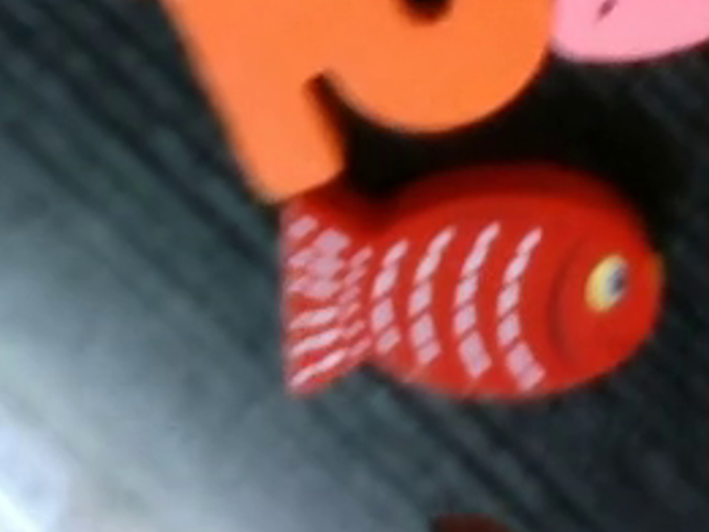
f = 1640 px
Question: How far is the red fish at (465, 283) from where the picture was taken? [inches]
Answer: Depth: 6.8 in.

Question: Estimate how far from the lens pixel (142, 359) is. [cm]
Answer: Depth: 19.2 cm.

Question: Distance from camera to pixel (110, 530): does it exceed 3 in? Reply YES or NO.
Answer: YES

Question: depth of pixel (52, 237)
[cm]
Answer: Maybe 18.6 cm.

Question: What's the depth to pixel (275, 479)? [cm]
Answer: 19.7 cm from the camera.

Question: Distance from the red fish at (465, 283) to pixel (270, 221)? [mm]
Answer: Just about 25 mm.

